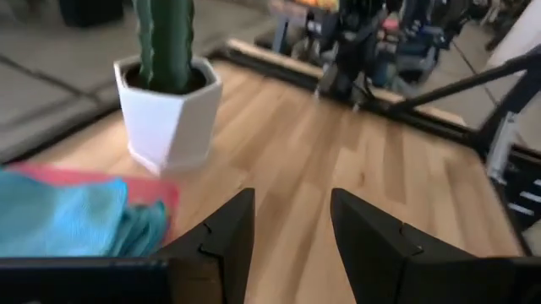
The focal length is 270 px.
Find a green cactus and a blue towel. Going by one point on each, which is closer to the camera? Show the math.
Green cactus: at (164, 15), depth: about 30.4 cm
Blue towel: at (76, 220), depth: about 23.5 cm
Compare the depths: 23.5 < 30.4
Closer: blue towel
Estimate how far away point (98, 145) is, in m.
0.431
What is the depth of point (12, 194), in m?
0.240
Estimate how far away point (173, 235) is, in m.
0.341
